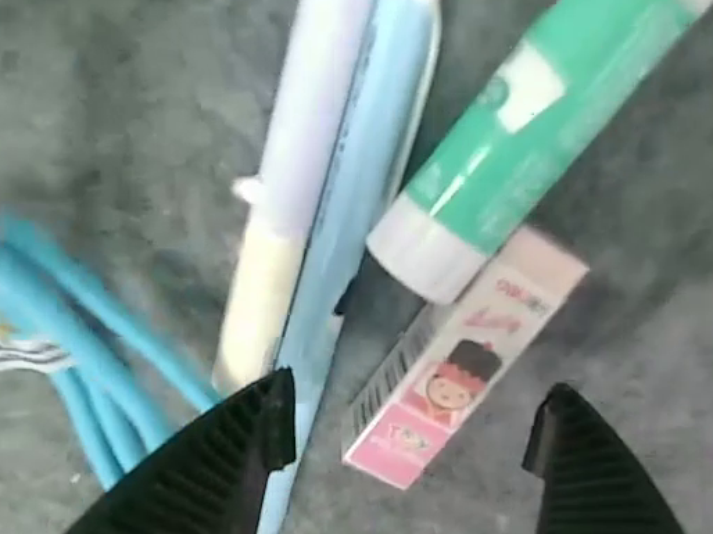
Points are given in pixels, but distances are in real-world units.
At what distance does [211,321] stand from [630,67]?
0.304 ft

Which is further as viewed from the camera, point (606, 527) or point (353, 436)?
point (353, 436)

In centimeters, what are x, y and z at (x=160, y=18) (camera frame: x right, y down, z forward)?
(-3.6, -4.5, 11.5)

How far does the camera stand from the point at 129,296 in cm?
13.4

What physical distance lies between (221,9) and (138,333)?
0.067m

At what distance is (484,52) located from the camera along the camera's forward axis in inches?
4.57

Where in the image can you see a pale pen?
[308, 142]

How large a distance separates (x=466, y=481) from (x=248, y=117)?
97mm

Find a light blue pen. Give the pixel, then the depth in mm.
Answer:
(362, 225), 121 mm

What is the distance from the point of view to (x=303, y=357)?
13.1 centimetres

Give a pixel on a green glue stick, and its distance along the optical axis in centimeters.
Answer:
[543, 114], 10.1 centimeters

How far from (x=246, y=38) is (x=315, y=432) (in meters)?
0.085

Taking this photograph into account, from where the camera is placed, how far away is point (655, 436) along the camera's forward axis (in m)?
0.143

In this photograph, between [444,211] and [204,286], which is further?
[204,286]

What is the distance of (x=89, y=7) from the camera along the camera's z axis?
11.5cm

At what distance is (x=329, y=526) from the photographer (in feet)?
0.507

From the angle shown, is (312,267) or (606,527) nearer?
(606,527)

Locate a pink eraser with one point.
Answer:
[466,362]

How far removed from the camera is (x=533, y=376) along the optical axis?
0.452ft

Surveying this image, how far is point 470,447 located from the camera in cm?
14.5

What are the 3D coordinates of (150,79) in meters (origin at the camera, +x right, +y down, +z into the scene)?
(-0.039, -0.035, 0.119)
